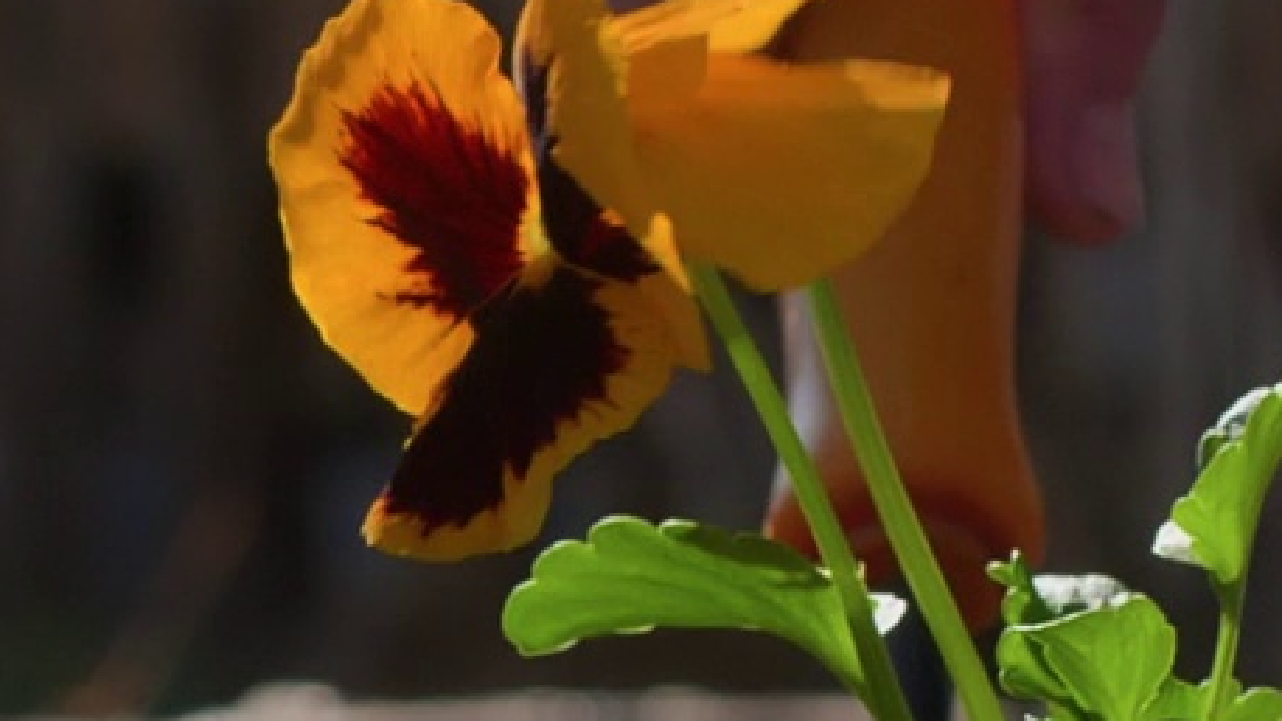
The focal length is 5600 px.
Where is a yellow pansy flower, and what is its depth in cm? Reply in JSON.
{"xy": [537, 217], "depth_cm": 48.6}
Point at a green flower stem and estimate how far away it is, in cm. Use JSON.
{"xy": [840, 573], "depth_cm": 49.5}
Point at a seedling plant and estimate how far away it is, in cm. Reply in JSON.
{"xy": [626, 295], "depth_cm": 48.4}
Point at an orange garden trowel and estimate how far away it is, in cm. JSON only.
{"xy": [935, 242], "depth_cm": 52.4}
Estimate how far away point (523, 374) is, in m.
0.488
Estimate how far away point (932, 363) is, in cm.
52.3
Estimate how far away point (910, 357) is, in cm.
52.4
